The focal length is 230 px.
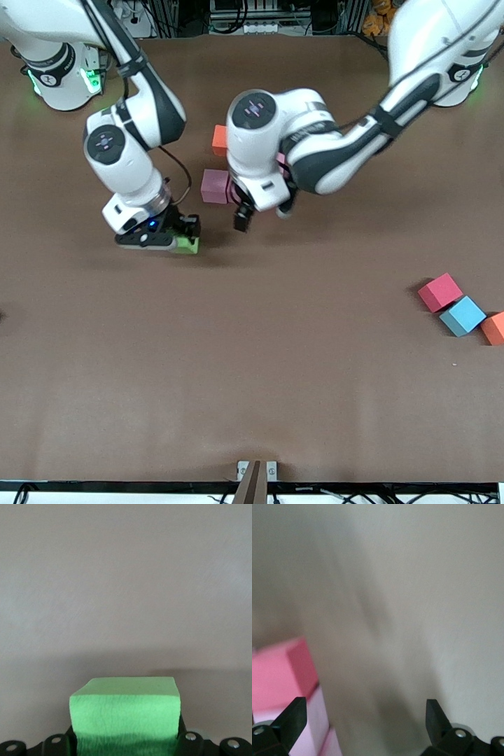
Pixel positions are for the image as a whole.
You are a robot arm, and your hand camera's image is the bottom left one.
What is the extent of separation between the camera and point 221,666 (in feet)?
0.68

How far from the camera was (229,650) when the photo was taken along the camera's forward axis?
203 mm

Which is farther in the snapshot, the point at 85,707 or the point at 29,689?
the point at 29,689

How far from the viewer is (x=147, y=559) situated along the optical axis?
22.1cm

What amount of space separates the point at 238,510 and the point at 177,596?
0.303 ft

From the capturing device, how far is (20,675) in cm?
26.6

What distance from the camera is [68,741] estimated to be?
11.4 cm

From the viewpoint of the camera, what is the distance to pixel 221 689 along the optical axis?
0.678ft

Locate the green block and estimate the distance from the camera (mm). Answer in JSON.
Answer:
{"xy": [126, 717], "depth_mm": 113}

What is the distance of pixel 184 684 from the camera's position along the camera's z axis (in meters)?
0.22

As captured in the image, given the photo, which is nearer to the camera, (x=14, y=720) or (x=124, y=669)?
(x=124, y=669)

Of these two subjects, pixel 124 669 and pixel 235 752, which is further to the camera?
pixel 124 669

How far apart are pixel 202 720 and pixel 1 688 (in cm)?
22.2

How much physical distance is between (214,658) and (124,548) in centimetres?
13.5

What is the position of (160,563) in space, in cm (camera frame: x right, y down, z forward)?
(3.3, -6.3, 21.8)

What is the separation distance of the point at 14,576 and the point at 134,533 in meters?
0.14

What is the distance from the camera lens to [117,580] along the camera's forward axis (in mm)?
230

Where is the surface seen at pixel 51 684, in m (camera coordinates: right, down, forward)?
(-0.079, 0.058, 0.255)
